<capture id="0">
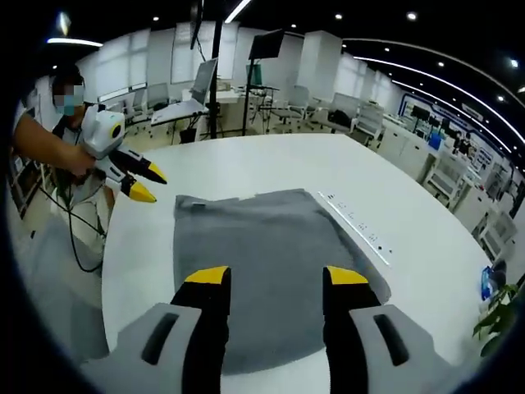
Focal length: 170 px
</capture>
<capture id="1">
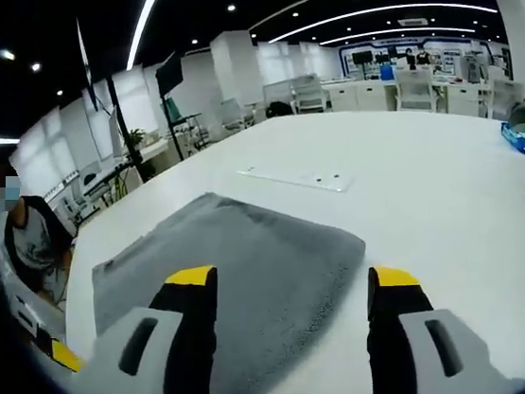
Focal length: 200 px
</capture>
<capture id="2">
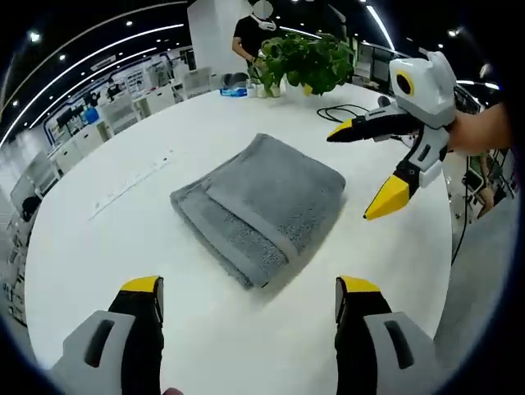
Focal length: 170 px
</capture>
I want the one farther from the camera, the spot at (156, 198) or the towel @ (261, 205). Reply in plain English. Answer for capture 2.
The spot at (156, 198) is further.
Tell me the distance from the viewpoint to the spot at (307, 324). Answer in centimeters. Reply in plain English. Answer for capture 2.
Approximately 13.4 centimetres.
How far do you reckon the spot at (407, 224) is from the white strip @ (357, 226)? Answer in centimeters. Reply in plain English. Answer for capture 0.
It comes to 20.4 centimetres.
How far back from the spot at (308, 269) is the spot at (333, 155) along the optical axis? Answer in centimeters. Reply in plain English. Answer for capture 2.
14.7 centimetres, approximately.
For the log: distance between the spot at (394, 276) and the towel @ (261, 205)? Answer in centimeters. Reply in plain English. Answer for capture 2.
About 19.3 centimetres, straight-line.
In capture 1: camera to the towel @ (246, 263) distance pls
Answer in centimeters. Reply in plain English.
Approximately 24.0 centimetres.
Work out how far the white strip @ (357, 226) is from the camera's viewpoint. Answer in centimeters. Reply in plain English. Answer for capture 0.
About 38.5 centimetres.
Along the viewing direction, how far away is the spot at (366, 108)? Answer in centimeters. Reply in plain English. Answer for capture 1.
Estimated at 204.5 centimetres.
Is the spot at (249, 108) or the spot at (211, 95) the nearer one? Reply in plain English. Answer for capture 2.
the spot at (249, 108)
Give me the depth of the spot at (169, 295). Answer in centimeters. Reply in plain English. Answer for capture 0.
Around 20.9 centimetres.
